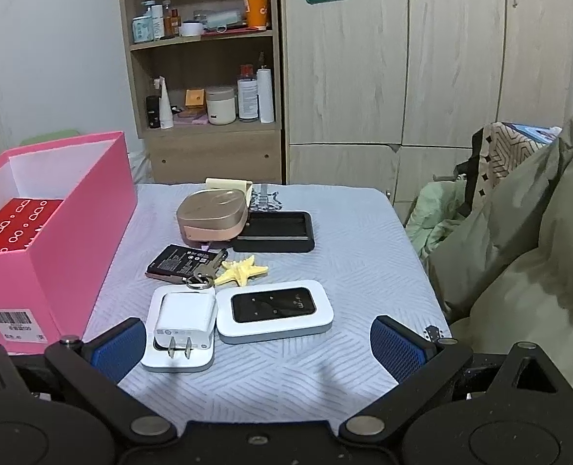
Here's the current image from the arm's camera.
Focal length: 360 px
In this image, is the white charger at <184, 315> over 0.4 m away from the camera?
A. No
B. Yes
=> A.
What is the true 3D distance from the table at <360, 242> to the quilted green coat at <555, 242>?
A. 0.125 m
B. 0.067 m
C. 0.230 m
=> C.
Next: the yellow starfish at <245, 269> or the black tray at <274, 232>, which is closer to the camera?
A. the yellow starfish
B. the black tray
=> A.
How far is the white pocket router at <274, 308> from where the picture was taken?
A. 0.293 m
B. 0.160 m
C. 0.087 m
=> A.
